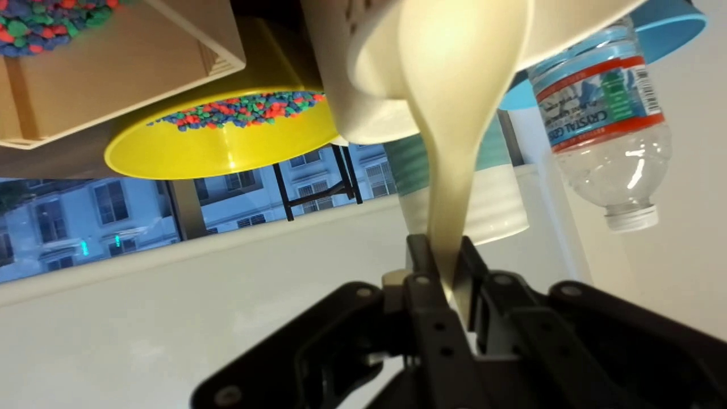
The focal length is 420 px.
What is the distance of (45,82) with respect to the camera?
0.723 ft

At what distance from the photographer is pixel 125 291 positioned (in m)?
0.781

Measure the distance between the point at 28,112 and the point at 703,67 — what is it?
5.010ft

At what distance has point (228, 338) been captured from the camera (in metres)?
0.855

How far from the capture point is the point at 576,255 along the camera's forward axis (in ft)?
4.529

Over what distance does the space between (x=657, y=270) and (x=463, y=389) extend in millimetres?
1484

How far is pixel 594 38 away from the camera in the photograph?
0.793ft

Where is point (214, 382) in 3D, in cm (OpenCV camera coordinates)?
(-3.1, 3.6, 8.6)

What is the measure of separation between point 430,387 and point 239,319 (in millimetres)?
866

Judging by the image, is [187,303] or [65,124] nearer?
[65,124]

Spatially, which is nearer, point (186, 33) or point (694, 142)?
point (186, 33)

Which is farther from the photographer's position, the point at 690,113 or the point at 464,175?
the point at 690,113

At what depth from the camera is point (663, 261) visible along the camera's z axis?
125.6 centimetres

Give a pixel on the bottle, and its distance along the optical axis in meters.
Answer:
(605, 105), 0.238 meters

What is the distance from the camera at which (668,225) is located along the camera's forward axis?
1.238m

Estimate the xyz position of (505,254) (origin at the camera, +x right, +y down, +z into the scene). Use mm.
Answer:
(424, 145, 1272)

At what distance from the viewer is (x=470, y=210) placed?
1.326ft

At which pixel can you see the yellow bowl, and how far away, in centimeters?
[216,159], 37.0 centimeters

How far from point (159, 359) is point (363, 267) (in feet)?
1.569
